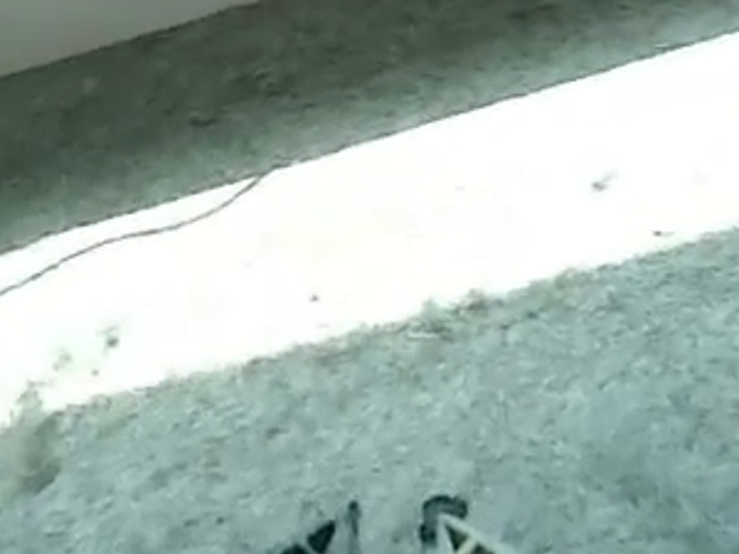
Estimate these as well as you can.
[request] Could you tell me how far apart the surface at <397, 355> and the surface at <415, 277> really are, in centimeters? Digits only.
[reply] 3.3
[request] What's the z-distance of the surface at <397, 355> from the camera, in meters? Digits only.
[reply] 0.316
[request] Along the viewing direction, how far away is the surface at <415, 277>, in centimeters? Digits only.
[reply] 33.9
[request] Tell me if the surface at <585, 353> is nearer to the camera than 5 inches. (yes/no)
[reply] no
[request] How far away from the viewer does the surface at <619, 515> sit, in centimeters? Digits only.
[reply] 26.2
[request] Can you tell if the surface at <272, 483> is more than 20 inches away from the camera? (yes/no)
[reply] no
